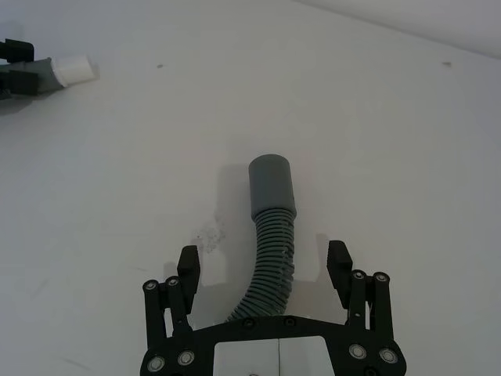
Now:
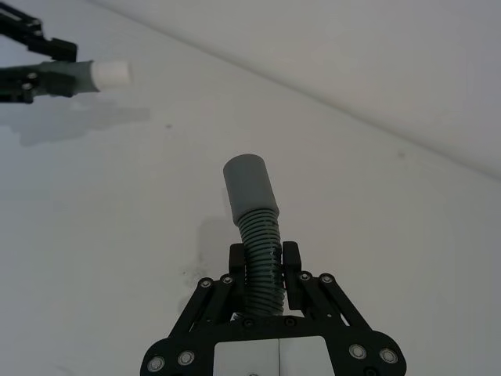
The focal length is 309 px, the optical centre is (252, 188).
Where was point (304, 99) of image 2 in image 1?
[318, 14]
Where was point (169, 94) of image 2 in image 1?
[155, 30]
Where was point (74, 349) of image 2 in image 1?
[87, 334]
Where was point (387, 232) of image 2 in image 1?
[436, 161]
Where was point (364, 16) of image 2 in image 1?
out of view
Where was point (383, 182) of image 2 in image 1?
[427, 102]
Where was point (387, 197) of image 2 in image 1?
[434, 119]
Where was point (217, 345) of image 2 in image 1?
on the gripper
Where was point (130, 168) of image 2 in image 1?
[120, 123]
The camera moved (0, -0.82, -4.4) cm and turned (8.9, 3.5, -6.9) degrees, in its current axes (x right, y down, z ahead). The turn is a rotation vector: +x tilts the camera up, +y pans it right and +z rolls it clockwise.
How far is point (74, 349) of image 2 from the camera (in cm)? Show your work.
In image 1: (87, 334)
Lens distortion: small
Without the rotation = (87, 334) rotated by (-8.9, -3.5, 6.9) degrees = (24, 379)
Disparity in x = 24 - 74 = -50 px
Pixels from centre = 24 - 252 = -228 px
Depth = (focal length * move right - pixels from centre * move ahead) / disparity = (309 * 0 - (-228) * (-4.4)) / (-50) = (0 - 1003.2) / (-50) = -1003.2 / (-50) = 20.1 cm
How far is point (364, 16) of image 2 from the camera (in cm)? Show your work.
In image 1: out of view, so can't triangulate
Estimated depth ~ 33.2 cm
